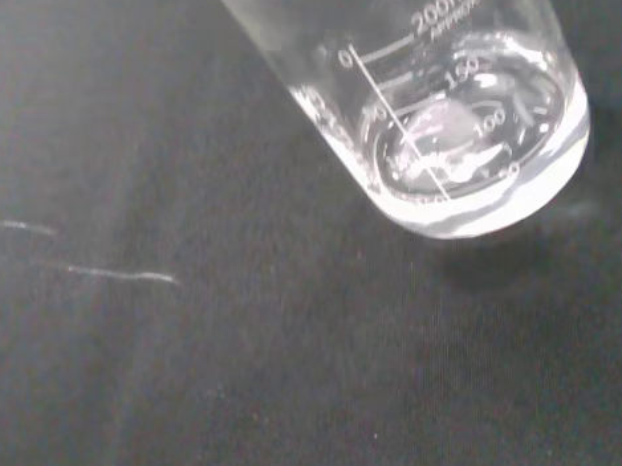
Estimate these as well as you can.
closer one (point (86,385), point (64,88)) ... point (86,385)
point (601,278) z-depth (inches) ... 7.7
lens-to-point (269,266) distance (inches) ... 9.9
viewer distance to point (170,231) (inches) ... 11.3
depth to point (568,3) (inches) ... 9.9
